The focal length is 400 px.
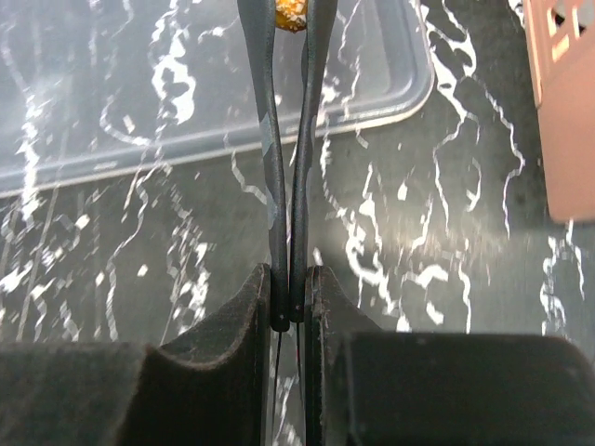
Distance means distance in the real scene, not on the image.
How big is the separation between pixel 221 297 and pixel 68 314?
0.09 metres

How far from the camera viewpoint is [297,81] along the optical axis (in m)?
0.23

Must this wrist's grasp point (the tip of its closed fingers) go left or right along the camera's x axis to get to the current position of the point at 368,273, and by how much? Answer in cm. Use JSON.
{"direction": "right", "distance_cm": 4.1}

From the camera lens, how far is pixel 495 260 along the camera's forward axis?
0.21 meters

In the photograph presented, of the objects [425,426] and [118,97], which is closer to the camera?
[425,426]

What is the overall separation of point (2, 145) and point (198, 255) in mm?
146

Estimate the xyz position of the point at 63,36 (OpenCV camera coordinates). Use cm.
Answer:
(-14.8, -11.8, 26.0)

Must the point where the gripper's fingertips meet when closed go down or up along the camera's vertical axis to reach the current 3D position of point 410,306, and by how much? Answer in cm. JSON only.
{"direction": "down", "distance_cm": 2.6}

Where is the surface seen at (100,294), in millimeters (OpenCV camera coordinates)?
(-115, 42, 239)

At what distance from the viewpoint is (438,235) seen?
0.22m

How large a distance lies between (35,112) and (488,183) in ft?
0.90

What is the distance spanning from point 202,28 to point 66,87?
0.304 feet

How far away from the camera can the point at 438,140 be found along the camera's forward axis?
8.74 inches

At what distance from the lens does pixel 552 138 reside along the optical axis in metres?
0.20

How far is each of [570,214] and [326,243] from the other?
125mm

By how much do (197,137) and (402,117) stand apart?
11.9 cm

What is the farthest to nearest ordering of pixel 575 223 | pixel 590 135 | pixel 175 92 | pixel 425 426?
pixel 175 92, pixel 575 223, pixel 590 135, pixel 425 426

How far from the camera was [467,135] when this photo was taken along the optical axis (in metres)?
0.22

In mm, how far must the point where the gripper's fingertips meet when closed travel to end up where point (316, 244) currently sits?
77

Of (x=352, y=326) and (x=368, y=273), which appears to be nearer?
(x=352, y=326)

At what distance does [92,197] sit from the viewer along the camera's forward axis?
246 mm

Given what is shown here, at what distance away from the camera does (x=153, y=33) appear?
25.2 centimetres

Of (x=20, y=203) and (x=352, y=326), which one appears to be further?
(x=20, y=203)

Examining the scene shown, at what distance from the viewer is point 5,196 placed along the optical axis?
0.832 feet

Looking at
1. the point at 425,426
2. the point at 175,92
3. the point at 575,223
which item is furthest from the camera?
the point at 175,92

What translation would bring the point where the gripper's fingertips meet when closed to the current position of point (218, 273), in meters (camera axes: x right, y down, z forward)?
(-0.043, 0.010, 0.082)

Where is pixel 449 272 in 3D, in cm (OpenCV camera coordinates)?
(8.2, 2.7, 21.4)
